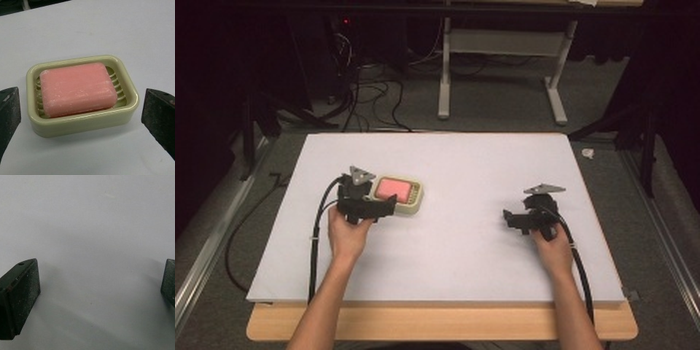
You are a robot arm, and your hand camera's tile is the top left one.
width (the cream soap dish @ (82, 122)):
12 cm
